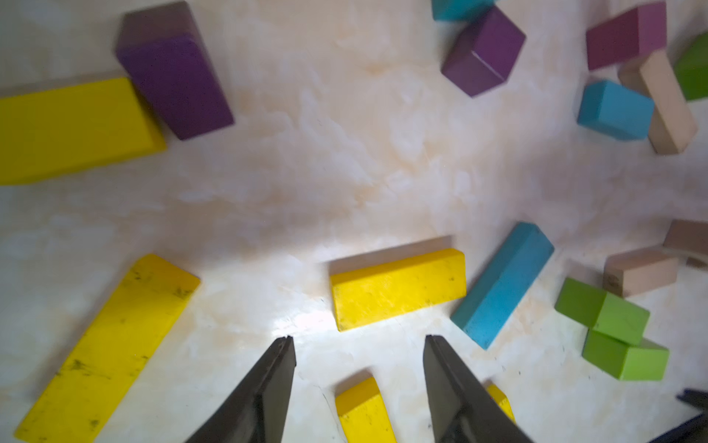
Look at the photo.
Question: Which image half, left or right, should the arm drop a lid in so it is on the other side from the small cube located at x=485, y=51?
Answer: Left.

Question: Does moving the yellow cube located at x=67, y=130 a short way to the right in the image take it farther from the small cube located at x=485, y=51?
Answer: No.

Question: From the camera's view, which way should the gripper move to get away from the yellow cube located at x=67, y=130: left or right?
Answer: Right.

